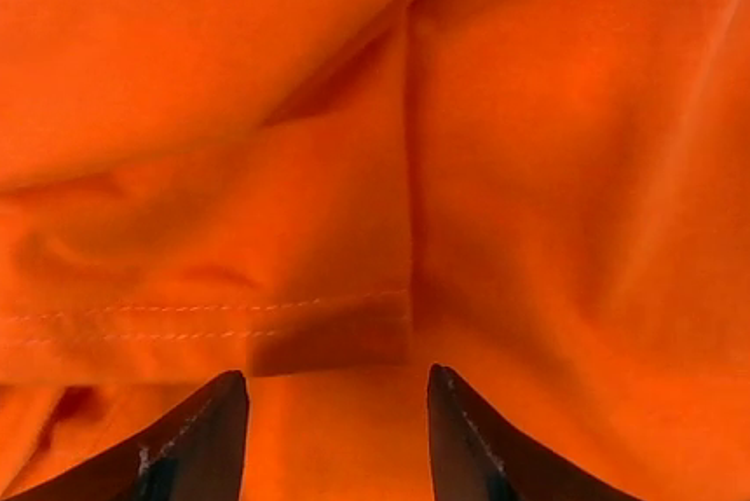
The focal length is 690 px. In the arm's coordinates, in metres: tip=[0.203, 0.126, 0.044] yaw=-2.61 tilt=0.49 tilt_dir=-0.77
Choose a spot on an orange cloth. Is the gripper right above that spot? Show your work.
Orange cloth: pixel (145, 135)
Going straight down, the gripper lands at: (345, 363)
Gap right in the picture ~ -0.027 m
Gap up in the picture ~ 0.057 m
Picture right, in the arm's axes = (cos(yaw), sin(yaw)) = (cos(-2.61), sin(-2.61)) = (-0.862, -0.507)
Picture up, in the arm's axes = (-sin(yaw), cos(yaw)) = (0.507, -0.862)
Move = gap right * picture right + gap up * picture up = -0.027 * (-0.862, -0.507) + 0.057 * (0.507, -0.862) = (0.052, -0.035) m
Goal = tip + move = (0.203, 0.126) + (0.052, -0.035) = (0.255, 0.091) m
Length of the move = sqrt(0.052**2 + (-0.035)**2) = 0.063 m
Lined up (within 0.02 m)? 0.063 >= 0.02, so no
